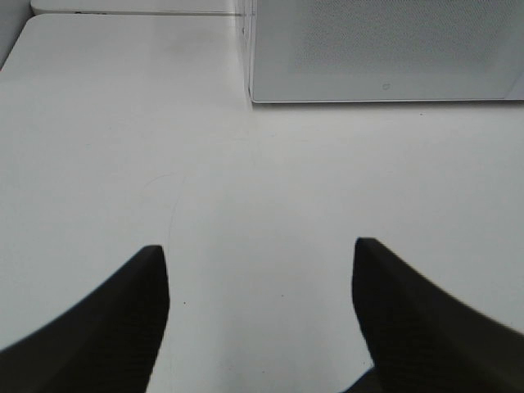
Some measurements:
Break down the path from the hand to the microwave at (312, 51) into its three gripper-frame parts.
right 6.5 cm / up 4.4 cm / forward 38.2 cm
